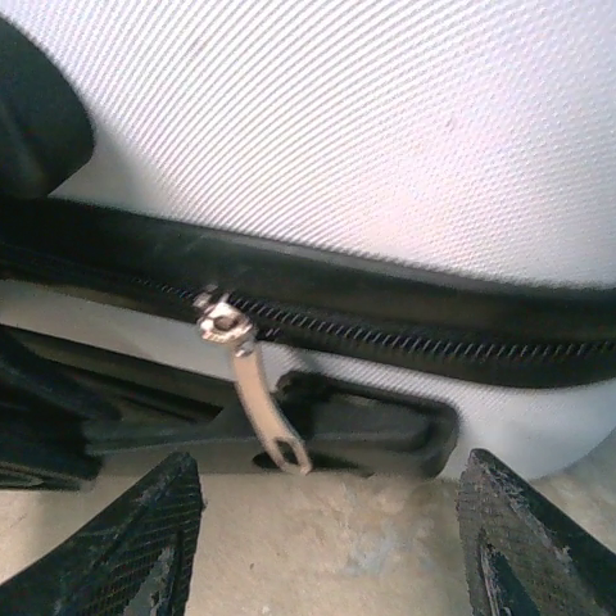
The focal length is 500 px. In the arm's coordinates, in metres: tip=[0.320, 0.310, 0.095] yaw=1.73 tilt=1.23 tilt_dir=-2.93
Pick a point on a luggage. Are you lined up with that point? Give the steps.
Luggage: pixel (436, 223)
Where the gripper would land if it went straight down: (366, 590)
Gap right in the image ≈ 0.024 m
Gap up in the image ≈ 0.032 m
Image right, in the arm's axes = (cos(yaw), sin(yaw)) = (cos(1.73), sin(1.73)) = (-0.159, 0.987)
Image up, in the arm's axes = (-sin(yaw), cos(yaw)) = (-0.987, -0.159)
Move = gap right × image right + gap up × image up = 0.024 × (-0.159, 0.987) + 0.032 × (-0.987, -0.159) = (-0.035, 0.019) m
Goal = tip + move = (0.320, 0.310) + (-0.035, 0.019) = (0.285, 0.329) m
Length of the move = √((-0.035)² + 0.019²) = 0.040 m
Lined up (within 0.02 m)? 0.040 ≥ 0.02, so no
